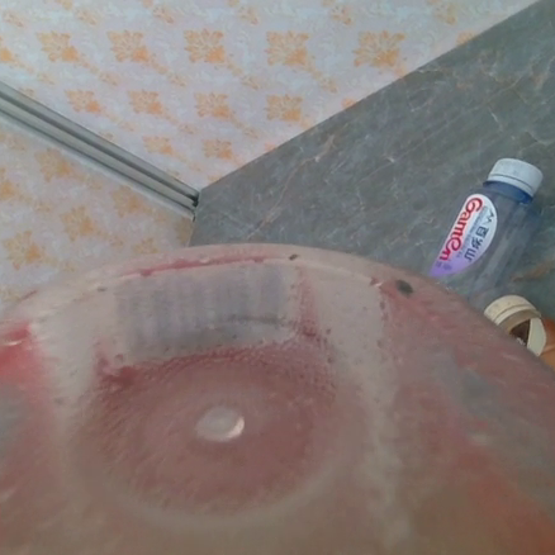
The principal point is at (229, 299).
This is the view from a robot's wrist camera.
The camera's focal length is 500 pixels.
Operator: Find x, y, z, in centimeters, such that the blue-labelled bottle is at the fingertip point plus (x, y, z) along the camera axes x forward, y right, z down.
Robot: (23.0, 17.3, -8.2)
